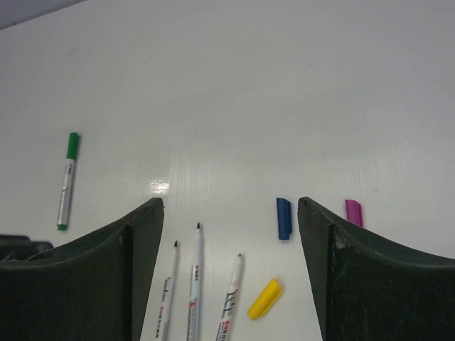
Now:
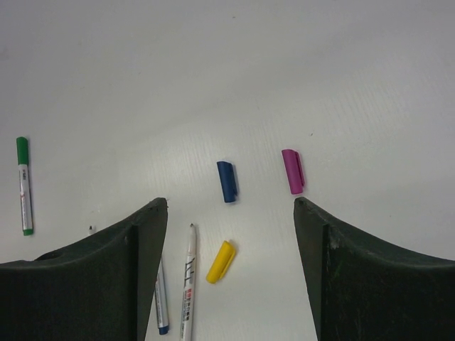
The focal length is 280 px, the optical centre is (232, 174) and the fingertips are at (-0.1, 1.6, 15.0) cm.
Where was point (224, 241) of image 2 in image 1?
[272, 278]
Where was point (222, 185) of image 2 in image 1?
[279, 221]
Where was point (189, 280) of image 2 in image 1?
[228, 312]
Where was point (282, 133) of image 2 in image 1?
[347, 184]
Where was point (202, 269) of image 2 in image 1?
[243, 302]
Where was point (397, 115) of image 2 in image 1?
out of view
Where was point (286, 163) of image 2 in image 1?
[349, 212]
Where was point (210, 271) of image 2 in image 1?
[252, 306]
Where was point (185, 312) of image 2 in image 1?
out of view
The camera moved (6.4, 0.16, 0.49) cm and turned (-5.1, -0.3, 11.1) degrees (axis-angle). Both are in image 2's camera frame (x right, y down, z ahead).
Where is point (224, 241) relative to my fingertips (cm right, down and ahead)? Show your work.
Same point in image 1: (272, 278)
Lens distortion: small
With the camera's turn undone = (272, 278) rotated by (5.1, 0.3, -11.1) degrees = (289, 241)
Shift in x = 289 - 224 = 65 px
Pixels from centre = 289 - 232 = 57 px
Depth = (focal length · move right - pixels from centre · move ahead) / shift = (280 · 6.4 - 57 · 0.49) / 65 = (1792 - 27.93) / 65 = 1764.07 / 65 = 27.1 cm
Right of the camera = (x - centre x) · depth / focal length = (224 - 232) · 27.1 / 280 = -0.8 cm
Down from the camera = (y - centre y) · depth / focal length = (241 - 174) · 27.1 / 280 = 6.5 cm
Offset = (right, down, depth) - fingertips = (-0.8, 6.5, 27.1) - (-0.1, 1.6, 15.0) = (-0.7, 4.9, 12.1) cm
Between the fingers? no
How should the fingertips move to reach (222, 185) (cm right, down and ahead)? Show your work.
Same point in image 1: (279, 221)
Lens distortion: small
With the camera's turn undone = (279, 221) rotated by (5.1, 0.3, -11.1) degrees = (286, 186)
Shift in x = 286 - 222 = 64 px
Pixels from centre = 286 - 232 = 54 px
Depth = (focal length · move right - pixels from centre · move ahead) / shift = (280 · 6.4 - 54 · 0.49) / 64 = (1792 - 26.46) / 64 = 1765.54 / 64 = 27.6 cm
Right of the camera = (x - centre x) · depth / focal length = (222 - 232) · 27.6 / 280 = -1.0 cm
Down from the camera = (y - centre y) · depth / focal length = (185 - 174) · 27.6 / 280 = 1.1 cm
Offset = (right, down, depth) - fingertips = (-1.0, 1.1, 27.6) - (-0.1, 1.6, 15.0) = (-0.9, -0.5, 12.6) cm
Between the fingers? no
